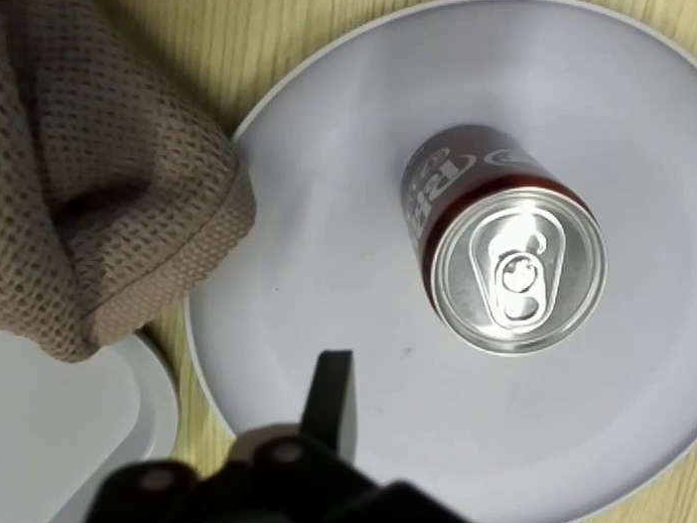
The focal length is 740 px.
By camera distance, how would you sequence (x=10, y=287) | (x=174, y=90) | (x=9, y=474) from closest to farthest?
(x=10, y=287), (x=174, y=90), (x=9, y=474)

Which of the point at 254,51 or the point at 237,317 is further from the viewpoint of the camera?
the point at 237,317

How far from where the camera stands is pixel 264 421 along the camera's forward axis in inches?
13.74

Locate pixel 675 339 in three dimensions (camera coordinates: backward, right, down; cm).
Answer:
(-34.0, 15.7, 3.7)

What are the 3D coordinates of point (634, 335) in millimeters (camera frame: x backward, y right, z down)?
(-340, 137, 35)

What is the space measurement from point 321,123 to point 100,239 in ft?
0.313

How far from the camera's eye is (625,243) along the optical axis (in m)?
0.323

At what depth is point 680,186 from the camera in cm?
31.3

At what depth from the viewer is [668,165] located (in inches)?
12.16

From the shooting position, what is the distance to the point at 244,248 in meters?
0.320

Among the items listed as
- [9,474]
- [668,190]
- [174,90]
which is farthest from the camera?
[9,474]

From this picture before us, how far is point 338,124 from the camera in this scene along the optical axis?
0.301m

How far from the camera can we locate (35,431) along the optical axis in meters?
0.354

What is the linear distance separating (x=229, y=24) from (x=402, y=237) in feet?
0.361

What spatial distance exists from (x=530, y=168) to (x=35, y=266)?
0.525ft

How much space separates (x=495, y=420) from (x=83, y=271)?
202 mm

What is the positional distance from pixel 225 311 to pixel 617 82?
19.2 cm

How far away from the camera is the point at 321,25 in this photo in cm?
29.2

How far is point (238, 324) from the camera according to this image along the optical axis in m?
0.331

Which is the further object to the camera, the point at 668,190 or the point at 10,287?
the point at 668,190

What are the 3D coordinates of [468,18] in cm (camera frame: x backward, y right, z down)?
(-28.4, 4.7, -9.3)

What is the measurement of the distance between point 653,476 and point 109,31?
0.316 metres

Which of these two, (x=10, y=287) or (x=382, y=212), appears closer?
(x=10, y=287)
